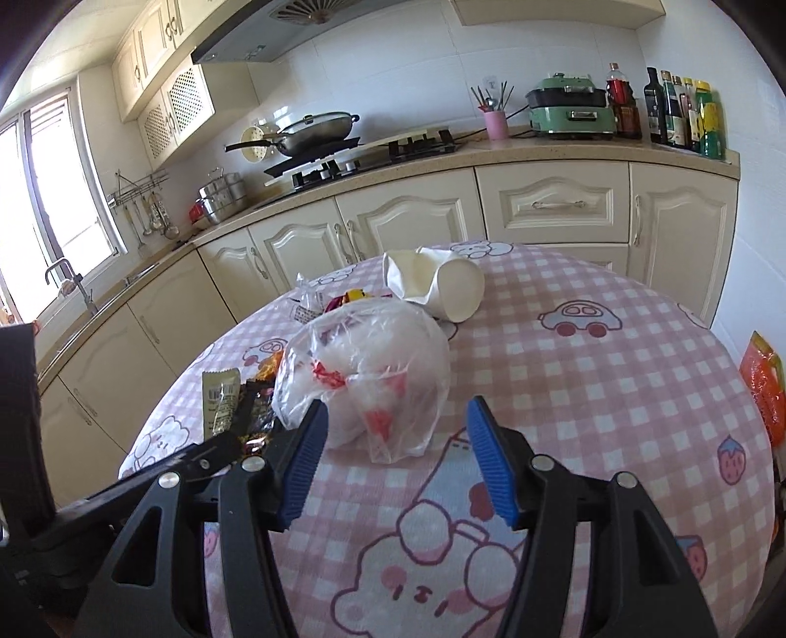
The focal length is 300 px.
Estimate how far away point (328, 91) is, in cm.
106.2
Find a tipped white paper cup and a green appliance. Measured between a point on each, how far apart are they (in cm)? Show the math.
Tipped white paper cup: at (458, 290), depth ≈ 24.2 cm
Green appliance: at (570, 111), depth ≈ 55.0 cm
Gap across the image ≈ 68.6 cm
Depth gap = 55.0 - 24.2 = 30.8 cm
Straight-line distance = √(gap across the image² + depth gap²) = √(68.6² + 30.8²) = 75.2 cm
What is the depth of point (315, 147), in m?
0.96
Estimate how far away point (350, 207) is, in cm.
82.6
